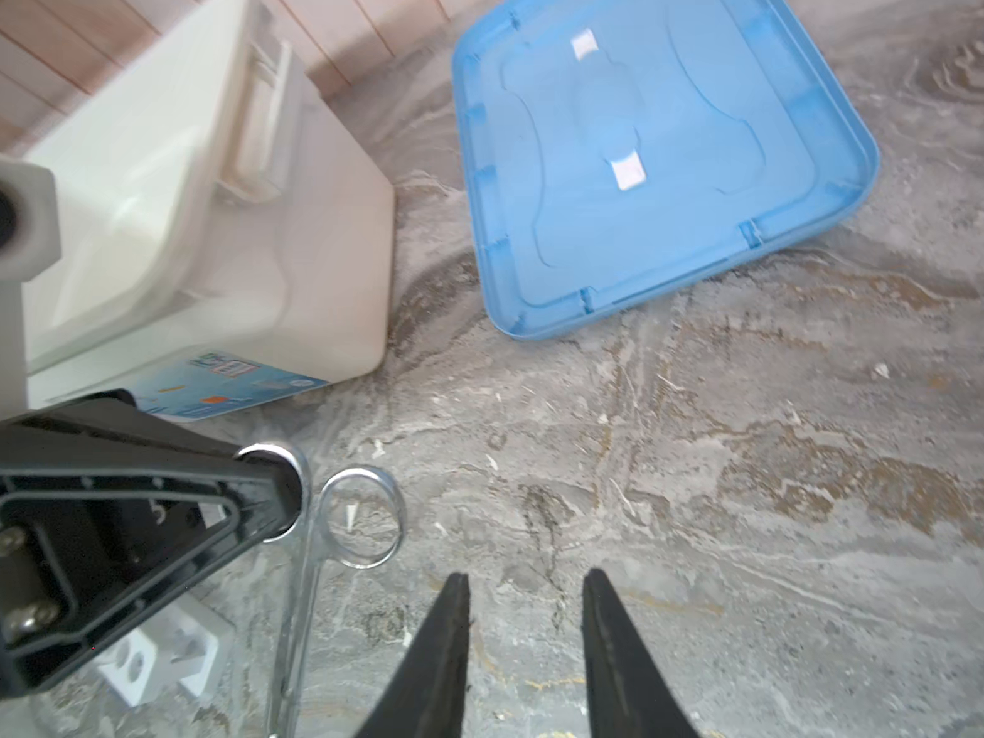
Q: From the camera's view, does putting your hand on the left side of the marble and pushing move the marble toward the blue lid?
A: no
Q: In this photo, which edge of the marble faces toward the blue lid: left or right?
A: left
Q: If air were blown at the white bin @ [213, 297] from the outside inward toward the photo's middle, which way would the white bin @ [213, 297] be pushed, left or right?
A: right
Q: Which side edge, left or right, could the white bin @ [213, 297] reach only after the longer sideways trip?
A: right
